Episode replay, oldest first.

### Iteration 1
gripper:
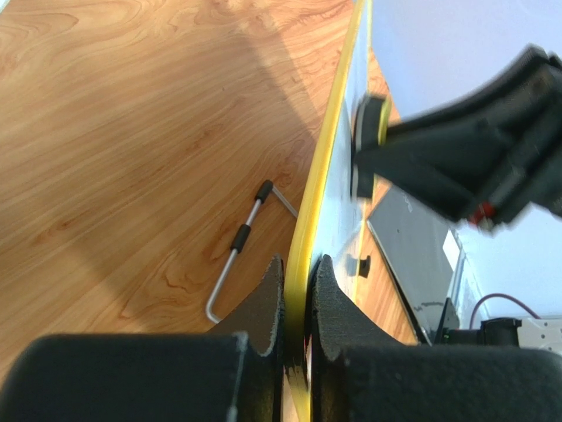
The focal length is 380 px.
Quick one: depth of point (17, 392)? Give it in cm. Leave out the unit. 3.2
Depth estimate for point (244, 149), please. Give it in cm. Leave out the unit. 37.4
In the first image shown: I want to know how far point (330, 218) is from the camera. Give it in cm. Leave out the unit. 15.4
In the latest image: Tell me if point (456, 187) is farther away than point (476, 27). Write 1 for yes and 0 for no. 0

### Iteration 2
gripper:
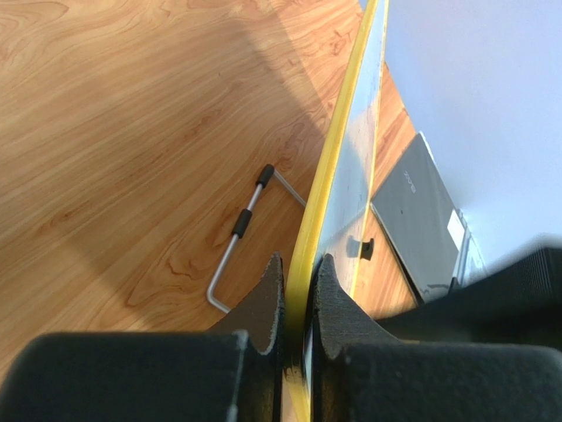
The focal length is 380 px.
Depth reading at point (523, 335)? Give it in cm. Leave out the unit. 14.5
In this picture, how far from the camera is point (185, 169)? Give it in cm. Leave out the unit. 31.1
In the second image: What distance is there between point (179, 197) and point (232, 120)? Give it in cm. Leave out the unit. 10.2

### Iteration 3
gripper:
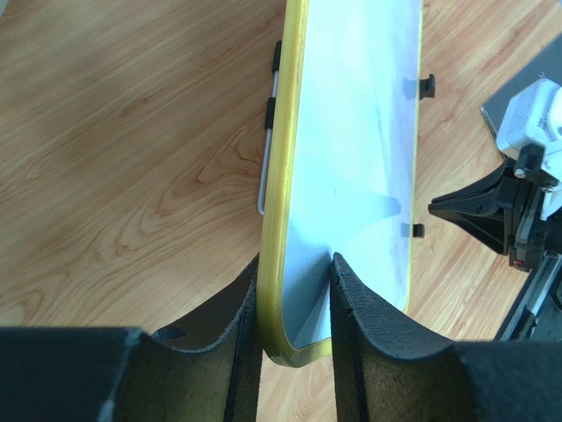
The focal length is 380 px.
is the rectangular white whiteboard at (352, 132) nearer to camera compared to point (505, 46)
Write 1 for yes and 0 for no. 1
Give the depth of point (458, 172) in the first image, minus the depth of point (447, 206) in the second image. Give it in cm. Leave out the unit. -53.5
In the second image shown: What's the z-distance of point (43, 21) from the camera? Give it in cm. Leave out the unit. 25.2
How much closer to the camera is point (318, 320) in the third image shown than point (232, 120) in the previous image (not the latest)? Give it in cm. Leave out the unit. 22.9
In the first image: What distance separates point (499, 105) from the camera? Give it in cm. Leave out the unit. 20.5
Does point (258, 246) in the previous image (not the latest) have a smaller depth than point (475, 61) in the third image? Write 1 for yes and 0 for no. 1
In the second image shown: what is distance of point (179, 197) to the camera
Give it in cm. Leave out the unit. 30.1
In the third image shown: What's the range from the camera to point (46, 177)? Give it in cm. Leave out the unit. 25.0
